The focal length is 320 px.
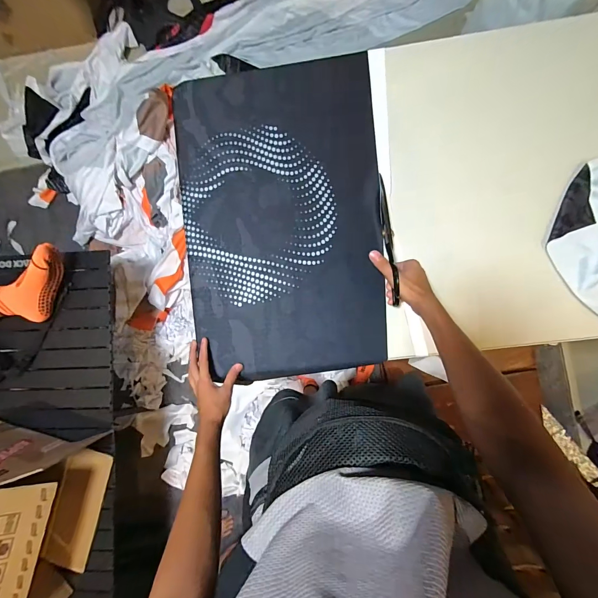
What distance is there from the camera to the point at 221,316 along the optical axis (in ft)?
2.04

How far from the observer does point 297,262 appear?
61.5 centimetres

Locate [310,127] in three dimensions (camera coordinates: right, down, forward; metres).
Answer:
(0.022, -0.335, 0.624)

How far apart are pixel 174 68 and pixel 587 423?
230.9 cm

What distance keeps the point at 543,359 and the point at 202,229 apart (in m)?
1.42

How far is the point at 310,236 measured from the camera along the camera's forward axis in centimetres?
61.8

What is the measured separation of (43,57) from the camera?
1435 mm

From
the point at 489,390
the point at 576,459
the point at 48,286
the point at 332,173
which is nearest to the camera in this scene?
the point at 489,390

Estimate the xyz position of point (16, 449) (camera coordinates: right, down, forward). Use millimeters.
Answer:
(-758, 404, 856)

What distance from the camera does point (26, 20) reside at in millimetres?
1299

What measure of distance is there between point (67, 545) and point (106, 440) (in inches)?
13.24

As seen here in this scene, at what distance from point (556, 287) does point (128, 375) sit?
1532mm

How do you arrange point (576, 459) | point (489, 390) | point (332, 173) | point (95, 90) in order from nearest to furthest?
point (489, 390) < point (332, 173) < point (576, 459) < point (95, 90)

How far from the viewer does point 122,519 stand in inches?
52.48

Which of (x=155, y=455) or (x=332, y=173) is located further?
(x=155, y=455)

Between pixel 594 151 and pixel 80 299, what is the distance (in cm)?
132.6

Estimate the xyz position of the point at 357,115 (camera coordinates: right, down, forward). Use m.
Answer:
(0.112, -0.353, 0.614)

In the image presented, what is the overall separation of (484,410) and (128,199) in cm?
136.8

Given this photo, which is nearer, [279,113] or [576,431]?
[279,113]

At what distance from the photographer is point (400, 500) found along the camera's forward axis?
0.27 m

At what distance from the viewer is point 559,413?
129.9 cm

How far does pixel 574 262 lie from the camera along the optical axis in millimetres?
575

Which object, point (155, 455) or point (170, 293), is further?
point (155, 455)
